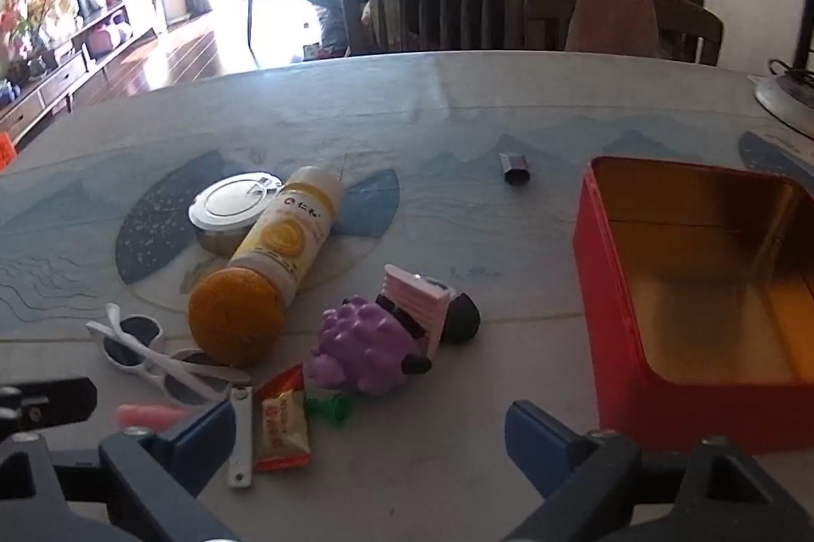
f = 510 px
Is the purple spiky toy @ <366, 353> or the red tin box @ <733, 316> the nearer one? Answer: the purple spiky toy
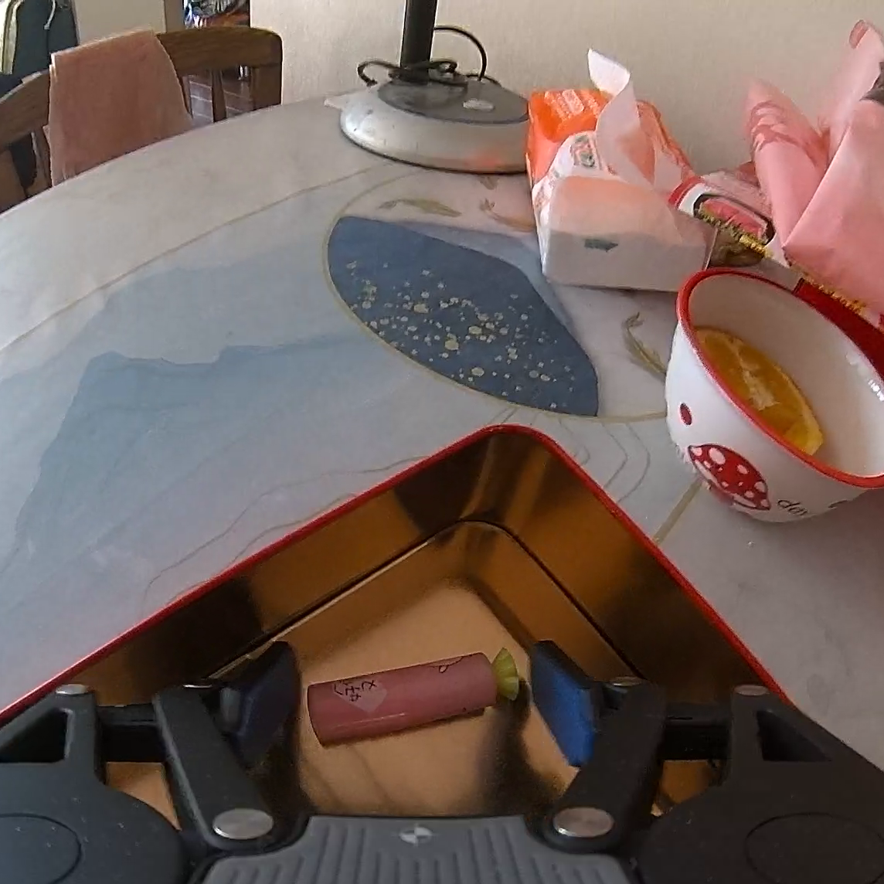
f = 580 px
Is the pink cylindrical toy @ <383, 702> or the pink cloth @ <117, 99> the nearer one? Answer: the pink cylindrical toy
